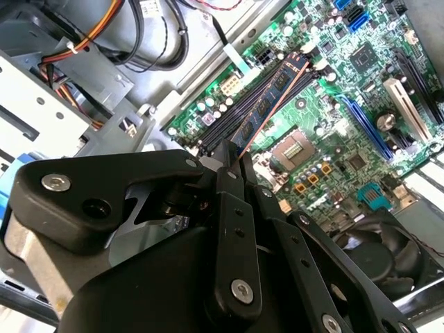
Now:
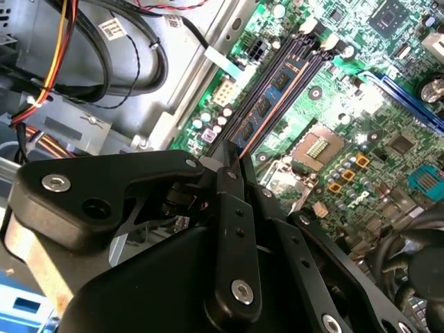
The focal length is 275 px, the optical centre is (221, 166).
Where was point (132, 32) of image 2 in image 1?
[167, 15]
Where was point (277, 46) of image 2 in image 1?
[281, 58]
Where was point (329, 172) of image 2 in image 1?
[298, 174]
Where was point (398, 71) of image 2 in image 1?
[364, 101]
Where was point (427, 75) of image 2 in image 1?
[383, 109]
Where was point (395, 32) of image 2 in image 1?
[366, 71]
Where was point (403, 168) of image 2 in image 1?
[355, 182]
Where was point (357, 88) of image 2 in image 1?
[333, 107]
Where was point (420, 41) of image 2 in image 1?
[382, 82]
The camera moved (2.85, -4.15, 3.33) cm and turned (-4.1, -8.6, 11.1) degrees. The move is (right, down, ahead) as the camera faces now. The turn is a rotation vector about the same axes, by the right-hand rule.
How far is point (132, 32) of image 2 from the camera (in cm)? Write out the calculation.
Match in image 1: (167, 15)
Lens distortion: small
Without the rotation = (167, 15) rotated by (4.1, 8.6, -11.1) degrees = (177, 3)
Shift in x = 177 - 132 = 45 px
Pixels from centre = 177 - 221 = -44 px
Depth = (focal length * move right - pixels from centre * move ahead) / shift = (275 * 2.85 - (-44) * 3.33) / 45 = (783.75 - (-146.52)) / 45 = 930.27 / 45 = 20.7 cm
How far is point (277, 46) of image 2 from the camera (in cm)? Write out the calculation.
Match in image 1: (281, 58)
Lens distortion: small
Without the rotation = (281, 58) rotated by (4.1, 8.6, -11.1) degrees = (303, 15)
Shift in y = 15 - 46 = -31 px
Pixels from centre = 15 - 166 = -151 px
Depth = (focal length * move down - pixels from centre * move ahead) / shift = (275 * (-4.15) - (-151) * 3.33) / (-31) = (-1141.25 - (-502.83)) / (-31) = -638.42 / (-31) = 20.6 cm
